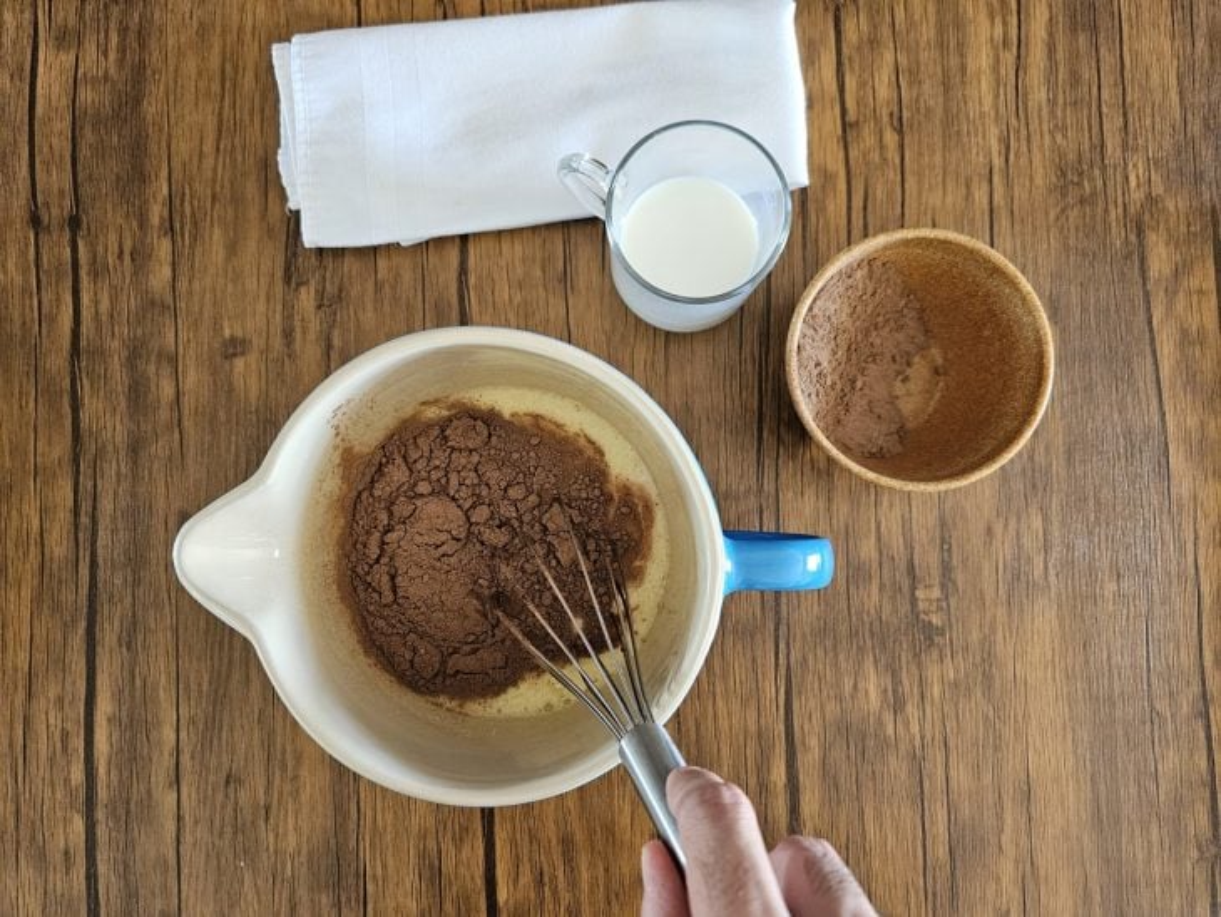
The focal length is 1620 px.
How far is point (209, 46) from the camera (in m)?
0.74
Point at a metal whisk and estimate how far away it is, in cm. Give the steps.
Pixel: (613, 688)
Endpoints: (536, 551), (686, 865)
Apparent span = √((686 - 536)² + (865 - 551)²) = 348 px
Real span ≈ 13.7 cm
Distance = focal length · real span / apparent span = 1620 · 13.7 / 348 = 63.8 cm
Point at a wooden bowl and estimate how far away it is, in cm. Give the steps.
Pixel: (919, 360)
Endpoints: (788, 333), (1049, 387)
Apparent span = √((1049 - 788)² + (387 - 333)²) = 267 px
Real span ≈ 12.0 cm
Distance = focal length · real span / apparent span = 1620 · 12.0 / 267 = 72.8 cm
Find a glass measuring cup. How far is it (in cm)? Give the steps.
Pixel: (684, 163)
Endpoints: (561, 179), (786, 235)
Apparent span = √((786 - 561)² + (235 - 179)²) = 232 px
Real span ≈ 10.2 cm
Distance = focal length · real span / apparent span = 1620 · 10.2 / 232 = 71.2 cm
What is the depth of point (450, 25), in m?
0.73
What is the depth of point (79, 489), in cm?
73.2
